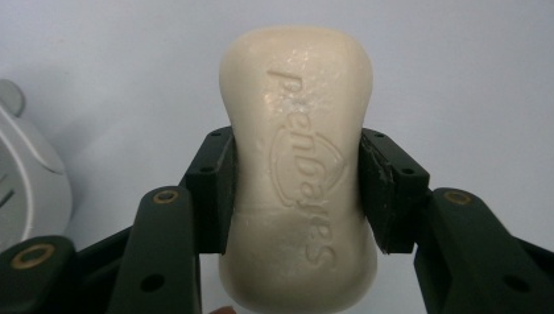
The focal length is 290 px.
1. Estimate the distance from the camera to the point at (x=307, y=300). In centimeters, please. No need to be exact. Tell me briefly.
Somewhere near 8 cm.
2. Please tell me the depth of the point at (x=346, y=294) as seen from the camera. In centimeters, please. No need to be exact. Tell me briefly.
Roughly 8 cm from the viewpoint.
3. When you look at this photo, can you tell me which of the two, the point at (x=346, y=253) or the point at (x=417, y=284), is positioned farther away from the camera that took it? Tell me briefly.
The point at (x=417, y=284), by depth.
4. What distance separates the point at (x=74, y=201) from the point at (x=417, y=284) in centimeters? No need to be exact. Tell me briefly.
21 cm
